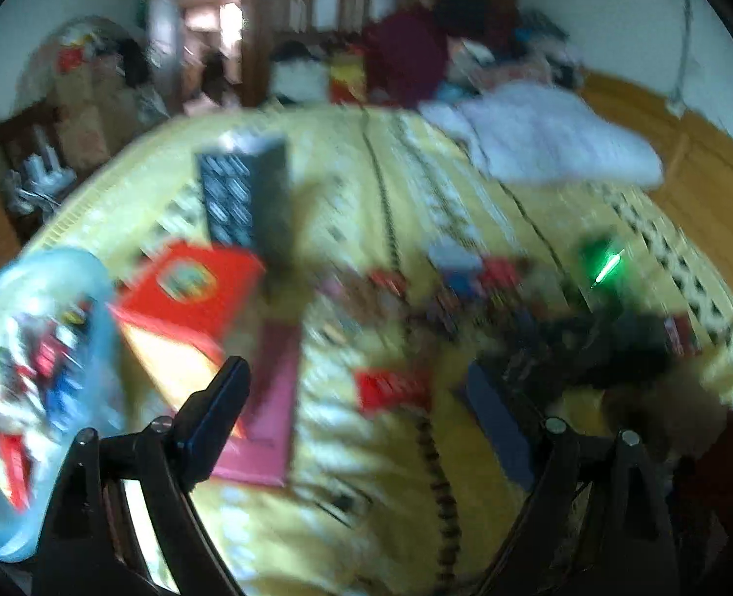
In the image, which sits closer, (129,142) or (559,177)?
(559,177)

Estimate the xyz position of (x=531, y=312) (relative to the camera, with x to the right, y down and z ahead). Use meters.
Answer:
(0.234, 0.022, 0.381)

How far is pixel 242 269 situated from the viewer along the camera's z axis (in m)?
0.177

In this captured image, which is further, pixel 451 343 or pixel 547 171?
pixel 547 171

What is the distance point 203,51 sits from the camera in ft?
8.560

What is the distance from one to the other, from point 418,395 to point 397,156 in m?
0.677

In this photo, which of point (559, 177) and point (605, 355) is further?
point (559, 177)

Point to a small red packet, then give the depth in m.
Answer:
[391,390], 0.278 m

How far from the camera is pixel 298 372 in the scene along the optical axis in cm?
30.1

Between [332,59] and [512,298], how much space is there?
1659mm

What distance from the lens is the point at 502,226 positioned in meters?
0.559

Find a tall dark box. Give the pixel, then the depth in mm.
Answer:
[246,194], 273 mm

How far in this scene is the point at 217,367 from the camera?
0.148 metres

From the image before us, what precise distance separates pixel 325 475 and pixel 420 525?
0.097 metres

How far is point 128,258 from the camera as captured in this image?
1.238 ft

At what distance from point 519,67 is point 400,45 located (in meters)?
0.638

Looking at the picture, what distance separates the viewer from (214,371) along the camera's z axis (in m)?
0.151

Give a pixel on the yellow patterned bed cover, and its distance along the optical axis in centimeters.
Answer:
(339, 503), 20.8 centimeters

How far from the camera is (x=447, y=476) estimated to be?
23.4 cm

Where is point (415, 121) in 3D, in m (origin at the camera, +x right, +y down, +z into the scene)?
(0.195, -0.679, 1.008)
